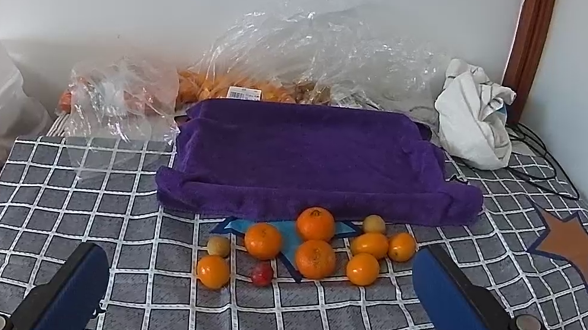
Does the orange at (x=314, y=259) measure under 0.02 meters across? Yes or no? no
Which way does the small red fruit at (x=261, y=275) need to move relative to the camera to reach the purple towel at (x=248, y=160), farther or closer? farther
Tell me whether the orange at (x=314, y=259) has to head closer to the camera or farther from the camera to reach the purple towel at (x=248, y=160). farther
